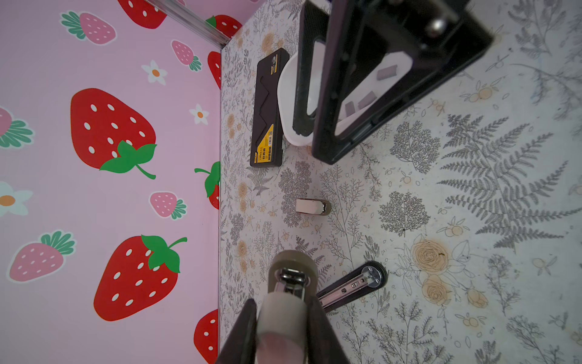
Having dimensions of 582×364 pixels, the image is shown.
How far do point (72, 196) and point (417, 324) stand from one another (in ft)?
2.200

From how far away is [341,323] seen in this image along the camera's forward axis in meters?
0.342

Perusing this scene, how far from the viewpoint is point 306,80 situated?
14.9cm

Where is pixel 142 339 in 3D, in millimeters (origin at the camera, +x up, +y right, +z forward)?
(-337, -342, 494)

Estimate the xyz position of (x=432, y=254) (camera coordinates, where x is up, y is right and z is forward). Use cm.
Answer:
(-7.7, 19.5, 26.4)

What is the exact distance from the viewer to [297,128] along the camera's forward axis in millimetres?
162

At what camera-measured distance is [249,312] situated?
0.081m

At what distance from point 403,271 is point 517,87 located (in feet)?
0.779

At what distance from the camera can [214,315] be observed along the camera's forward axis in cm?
62.5

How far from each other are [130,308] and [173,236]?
0.176 m

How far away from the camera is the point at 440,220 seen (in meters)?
0.261

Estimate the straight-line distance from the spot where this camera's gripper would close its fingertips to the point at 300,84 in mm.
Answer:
137

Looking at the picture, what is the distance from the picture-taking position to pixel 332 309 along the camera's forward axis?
0.341 meters

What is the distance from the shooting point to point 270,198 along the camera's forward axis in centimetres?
48.2

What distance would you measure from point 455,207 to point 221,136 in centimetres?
60.9

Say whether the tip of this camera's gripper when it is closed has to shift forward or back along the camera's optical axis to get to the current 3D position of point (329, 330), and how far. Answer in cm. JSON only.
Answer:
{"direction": "back", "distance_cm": 2.3}

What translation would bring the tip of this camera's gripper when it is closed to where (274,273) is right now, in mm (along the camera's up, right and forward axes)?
(10, -4, 13)

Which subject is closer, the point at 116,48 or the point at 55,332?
the point at 55,332

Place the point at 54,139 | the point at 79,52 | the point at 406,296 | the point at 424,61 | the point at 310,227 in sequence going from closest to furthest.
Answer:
the point at 424,61 → the point at 406,296 → the point at 310,227 → the point at 54,139 → the point at 79,52

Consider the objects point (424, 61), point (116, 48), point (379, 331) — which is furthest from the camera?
point (116, 48)

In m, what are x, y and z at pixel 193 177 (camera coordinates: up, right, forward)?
(0.038, -0.274, 0.622)

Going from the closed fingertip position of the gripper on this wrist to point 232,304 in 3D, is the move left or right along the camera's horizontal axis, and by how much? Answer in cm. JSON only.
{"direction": "left", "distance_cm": 13.7}

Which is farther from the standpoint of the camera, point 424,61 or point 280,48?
point 280,48

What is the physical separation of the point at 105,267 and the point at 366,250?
559 millimetres

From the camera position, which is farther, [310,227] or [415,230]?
[310,227]

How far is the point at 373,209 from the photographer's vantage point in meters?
0.318

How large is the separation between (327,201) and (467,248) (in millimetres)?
196
